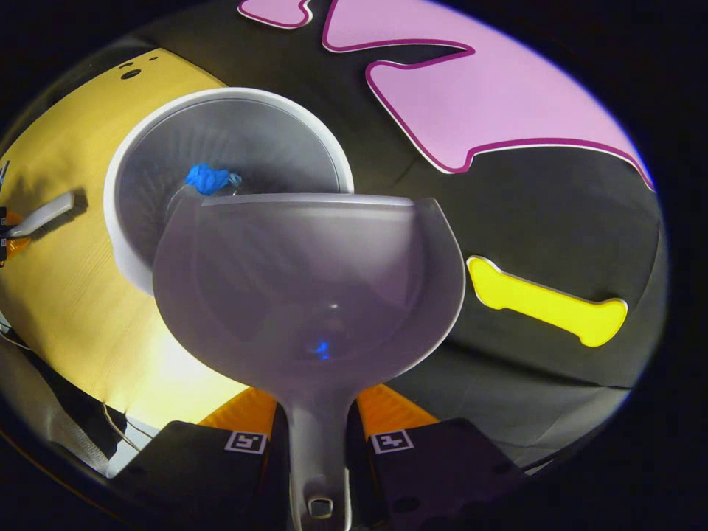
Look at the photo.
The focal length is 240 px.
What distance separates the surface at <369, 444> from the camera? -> That's 6.2 cm.
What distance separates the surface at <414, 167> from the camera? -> That's 25.2 cm.
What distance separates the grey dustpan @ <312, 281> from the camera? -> That's 16.2 cm.
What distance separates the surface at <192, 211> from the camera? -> That's 14.2 cm.
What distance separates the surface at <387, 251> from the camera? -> That's 17.3 cm.
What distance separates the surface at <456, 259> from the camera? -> That's 14.9 cm.
